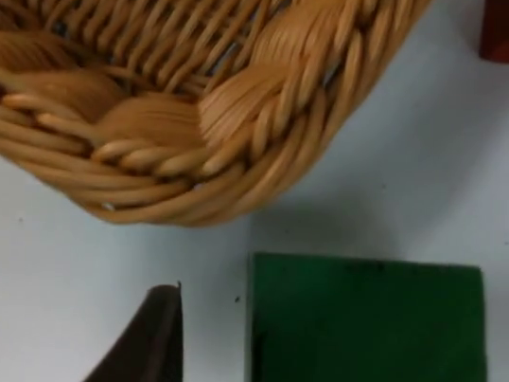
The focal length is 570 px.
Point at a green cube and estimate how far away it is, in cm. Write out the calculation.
Position in the image: (367, 319)
Edge pixels: (248, 317), (484, 317)
Size in pixels = 484 − 248 = 236 px
Actual size ≈ 4.9 cm
Depth = focal length × actual size / size in pixels = 570 × 4.9 / 236 = 11.8 cm
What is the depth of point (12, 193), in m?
0.179
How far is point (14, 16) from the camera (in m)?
0.173
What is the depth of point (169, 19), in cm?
17.2
